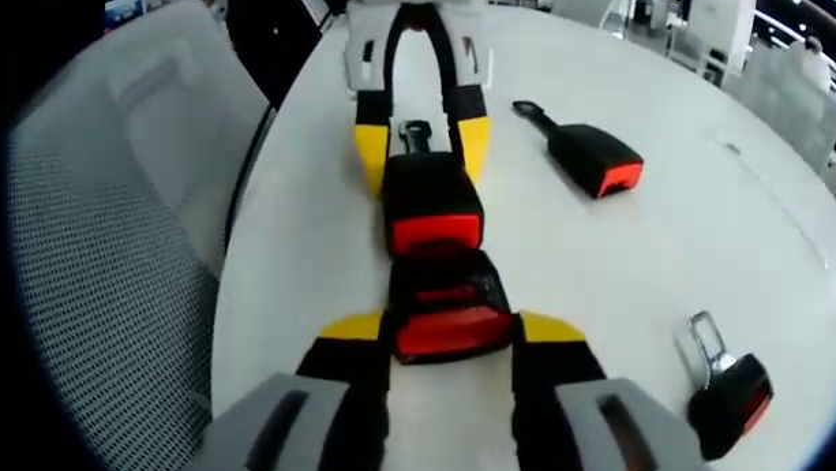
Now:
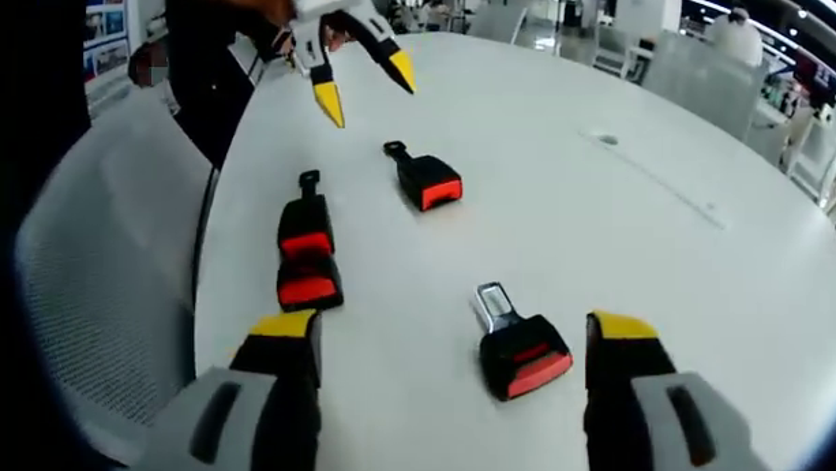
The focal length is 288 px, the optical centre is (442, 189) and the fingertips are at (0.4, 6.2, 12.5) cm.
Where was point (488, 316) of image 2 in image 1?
[704, 356]
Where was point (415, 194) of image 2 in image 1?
[586, 173]
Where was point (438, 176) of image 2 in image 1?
[617, 155]
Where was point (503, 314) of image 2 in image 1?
[717, 354]
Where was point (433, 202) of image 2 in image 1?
[608, 188]
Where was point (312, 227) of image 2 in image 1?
[451, 204]
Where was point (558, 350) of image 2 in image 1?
[767, 397]
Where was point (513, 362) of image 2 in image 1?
[741, 417]
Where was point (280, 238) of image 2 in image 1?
[388, 210]
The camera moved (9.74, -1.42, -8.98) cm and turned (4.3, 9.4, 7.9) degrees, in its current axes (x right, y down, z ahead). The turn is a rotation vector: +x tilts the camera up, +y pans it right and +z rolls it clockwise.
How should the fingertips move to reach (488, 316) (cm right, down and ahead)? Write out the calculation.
In image 1: (704, 356)
Lens distortion: too large to triangulate
Depth by eye: about 19.2 cm
Right of the camera: about 3.4 cm
Down from the camera: about 9.1 cm
Offset = (right, down, depth) - fingertips = (3.4, 9.1, 19.2) - (0.4, 6.2, 12.5) = (3.0, 2.9, 6.7) cm
Between the fingers? no
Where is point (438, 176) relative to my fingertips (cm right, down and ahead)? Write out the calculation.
In image 1: (617, 155)
Lens distortion: too large to triangulate
Depth by eye: about 29.2 cm
Right of the camera = (x - centre x) * depth / focal length = (438 - 442) * 29.2 / 288 = -0.4 cm
Down from the camera = (y - centre y) * depth / focal length = (176 - 189) * 29.2 / 288 = -1.3 cm
Offset = (right, down, depth) - fingertips = (-0.4, -1.3, 29.2) - (0.4, 6.2, 12.5) = (-0.8, -7.5, 16.7) cm
Between the fingers? no
